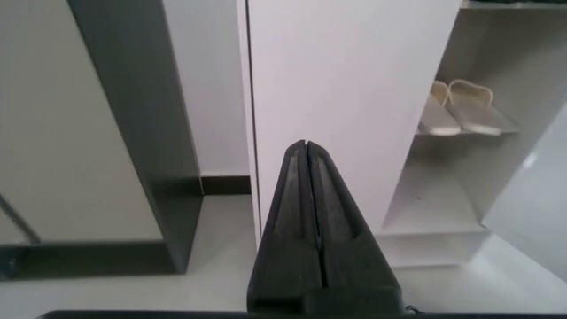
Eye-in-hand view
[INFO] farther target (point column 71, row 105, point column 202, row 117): Point column 202, row 117
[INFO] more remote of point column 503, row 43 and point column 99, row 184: Point column 503, row 43
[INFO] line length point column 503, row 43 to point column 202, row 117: 62.7 cm
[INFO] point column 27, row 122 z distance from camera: 37.3 cm
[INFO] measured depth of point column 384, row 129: 40.8 cm
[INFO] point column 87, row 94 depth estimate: 35.3 cm
